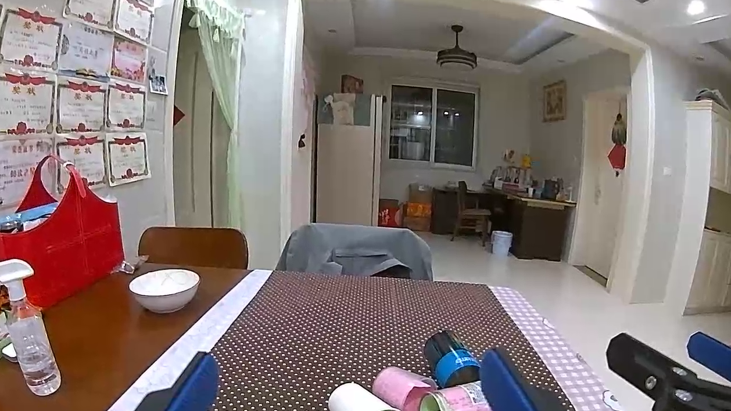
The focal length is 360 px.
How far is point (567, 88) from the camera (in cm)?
357.5
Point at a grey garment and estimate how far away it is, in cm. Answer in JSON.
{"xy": [320, 247], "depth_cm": 121.0}
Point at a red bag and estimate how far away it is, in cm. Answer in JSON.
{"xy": [75, 247], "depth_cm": 74.9}
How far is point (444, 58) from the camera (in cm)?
342.2
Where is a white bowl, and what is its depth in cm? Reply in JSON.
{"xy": [152, 297], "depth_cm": 66.8}
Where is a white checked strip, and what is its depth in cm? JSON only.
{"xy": [578, 381], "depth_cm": 49.4}
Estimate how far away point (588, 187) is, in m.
3.476
